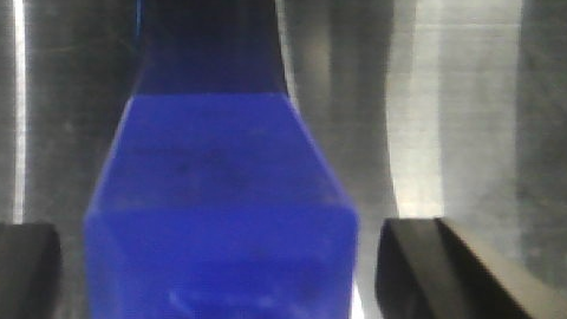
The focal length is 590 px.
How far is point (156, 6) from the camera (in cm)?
15.7
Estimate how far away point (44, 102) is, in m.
0.163
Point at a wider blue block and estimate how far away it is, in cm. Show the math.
Location: (222, 221)
Endpoints: (88, 248), (354, 248)
Apparent span = 354 − 88 = 266 px
Physical span ≈ 4.4 cm
Depth = focal length × physical span / apparent span = 590 × 4.4 / 266 = 9.8 cm
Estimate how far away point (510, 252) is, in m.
0.178
